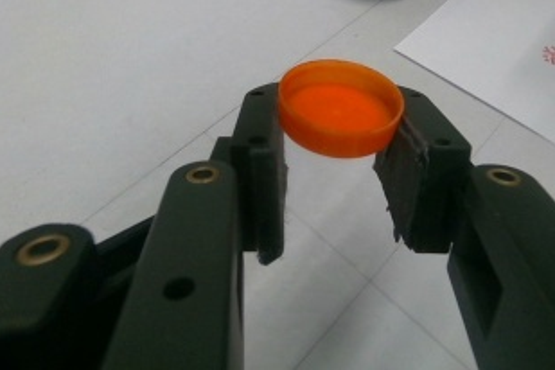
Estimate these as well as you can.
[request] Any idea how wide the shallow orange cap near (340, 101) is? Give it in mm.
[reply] around 25 mm
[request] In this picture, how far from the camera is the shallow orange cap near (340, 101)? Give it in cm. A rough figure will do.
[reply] around 8 cm
